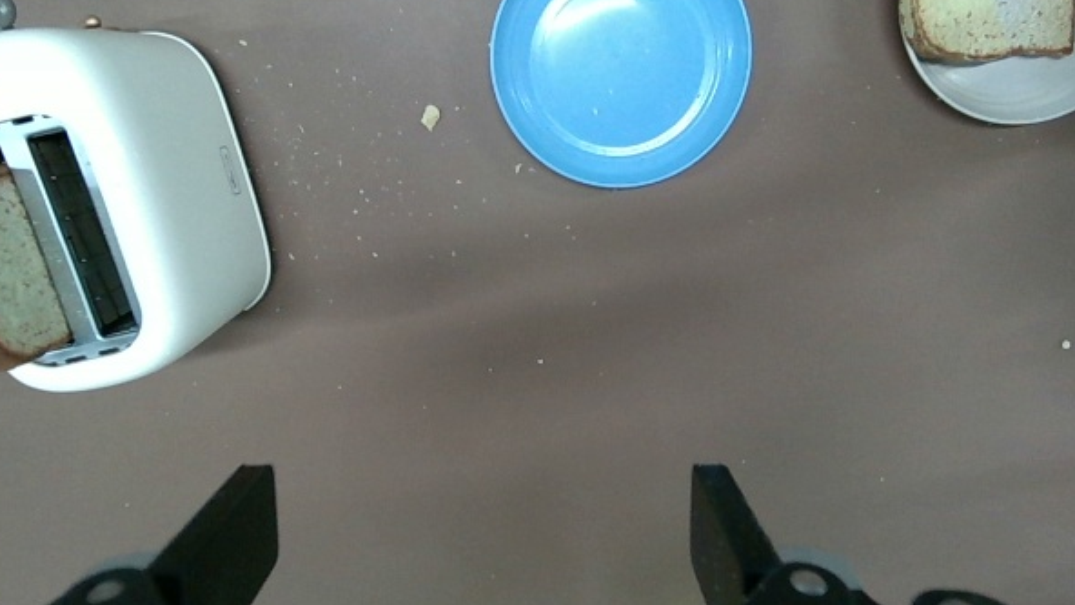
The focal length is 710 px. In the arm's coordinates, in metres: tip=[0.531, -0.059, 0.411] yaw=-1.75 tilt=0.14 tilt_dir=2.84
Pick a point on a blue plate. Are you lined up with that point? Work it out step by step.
Blue plate: at (623, 28)
Going straight down, the gripper lands at: (526, 174)
Offset right in the picture ~ 0.078 m
Offset up in the picture ~ 0.115 m
Picture right, in the arm's axes = (cos(yaw), sin(yaw)) = (cos(-1.75), sin(-1.75)) = (-0.178, -0.984)
Picture up, in the arm's axes = (-sin(yaw), cos(yaw)) = (0.984, -0.178)
Move = offset right * picture right + offset up * picture up = 0.078 * (-0.178, -0.984) + 0.115 * (0.984, -0.178) = (0.099, -0.097) m
Goal = tip + move = (0.531, -0.059) + (0.099, -0.097) = (0.630, -0.156) m
Length of the move = sqrt(0.099**2 + (-0.097)**2) = 0.139 m
Lined up (within 0.02 m)? 0.139 >= 0.02, so no
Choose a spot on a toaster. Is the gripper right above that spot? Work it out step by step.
Toaster: at (111, 128)
Going straight down, the gripper lands at: (526, 174)
Offset right in the picture ~ -0.238 m
Offset up in the picture ~ 0.059 m
Picture right, in the arm's axes = (cos(yaw), sin(yaw)) = (cos(-1.75), sin(-1.75)) = (-0.178, -0.984)
Picture up, in the arm's axes = (-sin(yaw), cos(yaw)) = (0.984, -0.178)
Move = offset right * picture right + offset up * picture up = -0.238 * (-0.178, -0.984) + 0.059 * (0.984, -0.178) = (0.100, 0.224) m
Goal = tip + move = (0.531, -0.059) + (0.100, 0.224) = (0.631, 0.165) m
Length of the move = sqrt(0.100**2 + 0.224**2) = 0.245 m
Lined up (within 0.02 m)? 0.245 >= 0.02, so no
